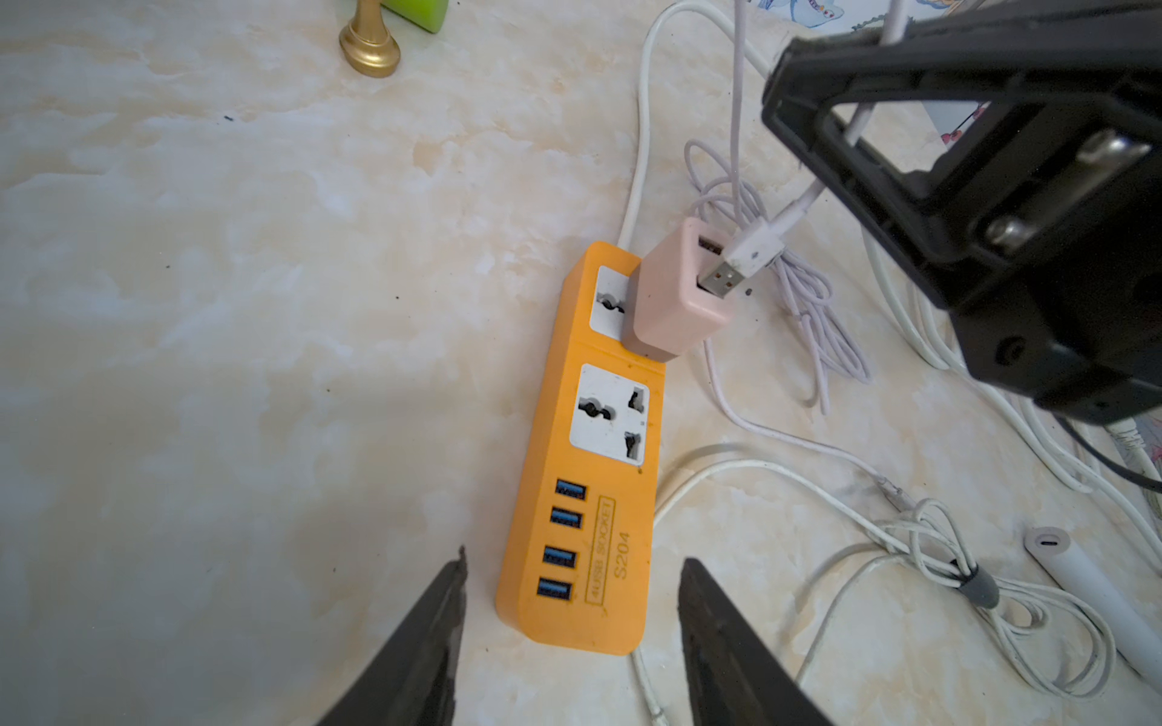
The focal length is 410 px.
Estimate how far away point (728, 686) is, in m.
0.069
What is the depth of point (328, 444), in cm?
15.4
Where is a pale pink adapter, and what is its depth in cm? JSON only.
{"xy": [675, 313], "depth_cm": 15.1}
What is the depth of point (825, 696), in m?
0.196
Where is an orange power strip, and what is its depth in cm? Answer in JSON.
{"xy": [575, 573], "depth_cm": 14.0}
